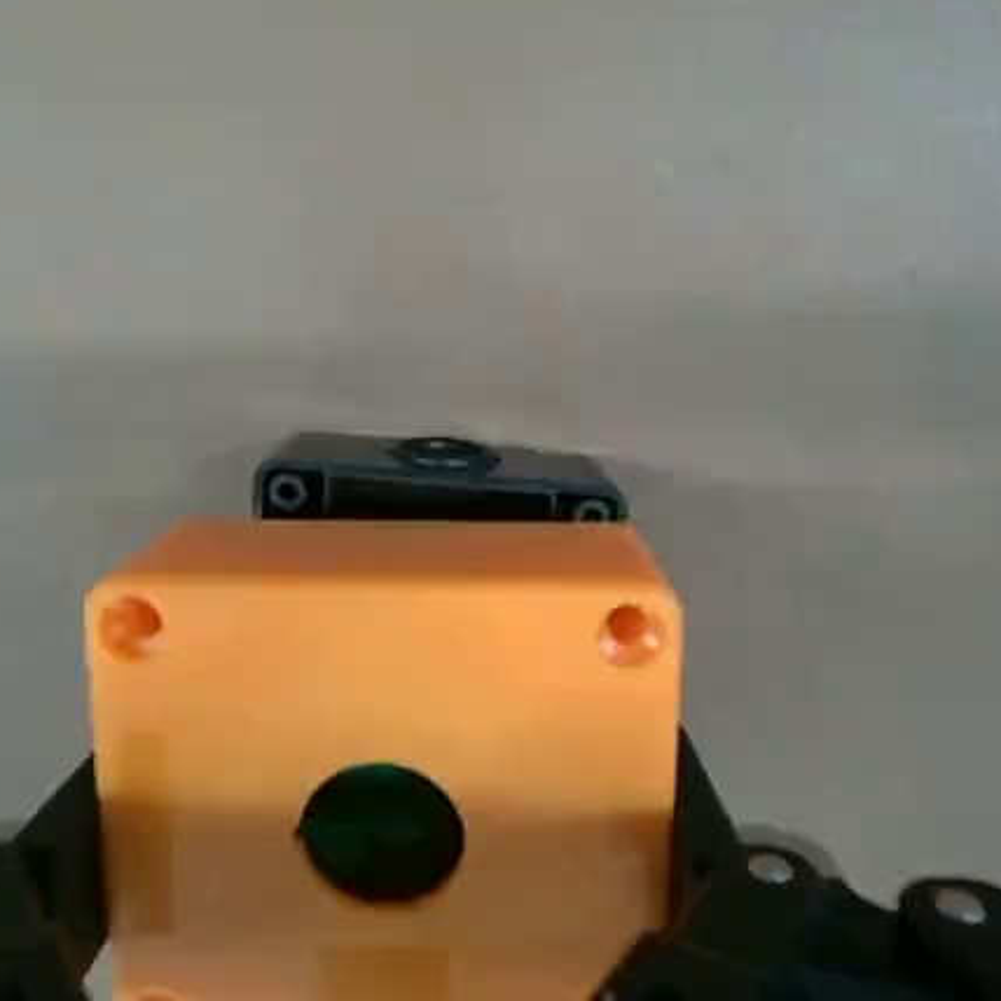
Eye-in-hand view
In a Cartesian frame with y pointing up over the image, would subtracting the y of the small black block at pixel (438, 485) from the y of the green button at pixel (377, 833) give a positive or negative number?
Answer:
negative
A caption banner slides in from one edge of the photo. From which edge, bottom or top, must it come to cover the small black block at pixel (438, 485) before the green button at pixel (377, 833)?
Answer:
top
